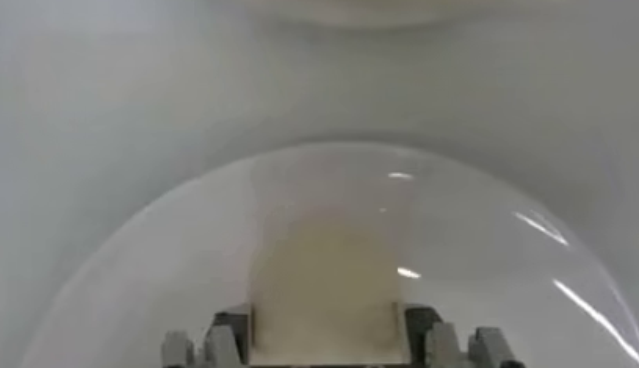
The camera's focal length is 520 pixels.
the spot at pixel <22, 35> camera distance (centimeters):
24.3
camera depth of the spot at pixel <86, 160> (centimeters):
24.2
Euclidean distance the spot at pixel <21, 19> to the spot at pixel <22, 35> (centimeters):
0.8
